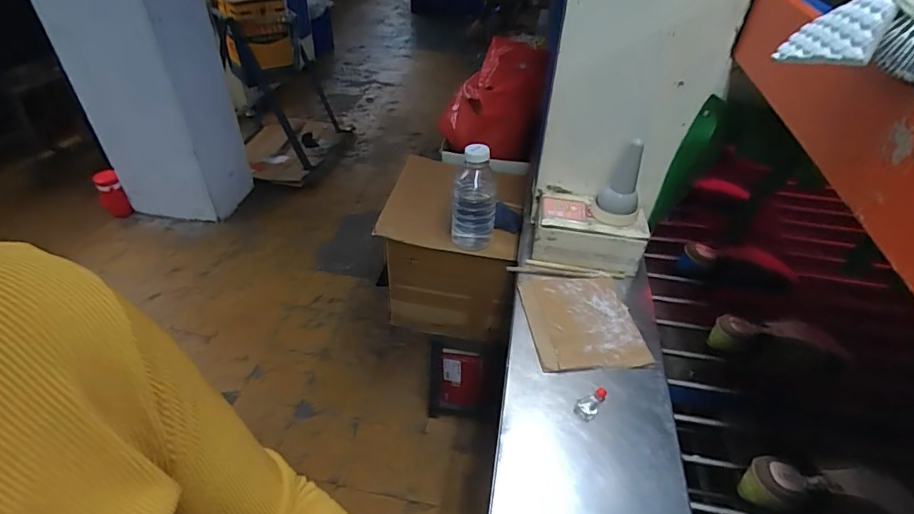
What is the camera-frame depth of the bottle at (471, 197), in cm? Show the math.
Edges: (477, 143), (471, 251)
True size across the line of sight ≈ 23.0 cm
Apparent size = sqrt((477 - 471)^2 + (251 - 143)^2) = 108 px
Focal length ≈ 480 px
Distance = focal length * true size / apparent size = 480 * 23.0 / 108 = 102.2 cm
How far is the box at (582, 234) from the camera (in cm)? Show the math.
Edges: (535, 222), (648, 242)
True size across the line of sight ≈ 21.6 cm
Apparent size = sqrt((648 - 535)^2 + (242 - 222)^2) = 115 px
Distance = focal length * true size / apparent size = 480 * 21.6 / 115 = 90.2 cm
